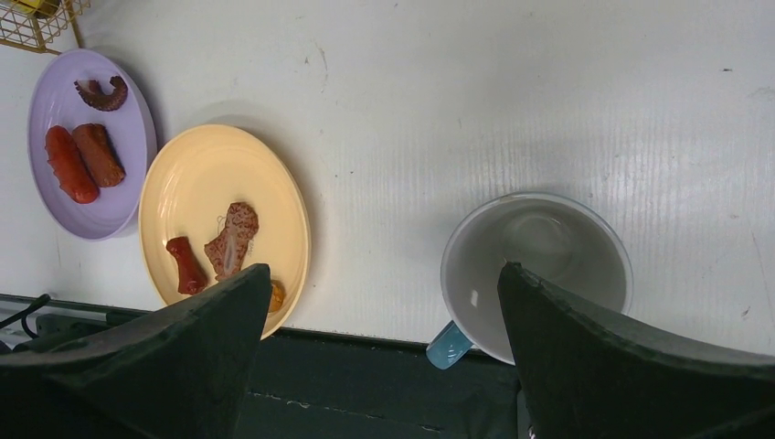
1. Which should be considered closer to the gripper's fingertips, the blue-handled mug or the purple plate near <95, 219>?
The blue-handled mug
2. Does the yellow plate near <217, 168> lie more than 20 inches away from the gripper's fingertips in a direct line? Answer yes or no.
No
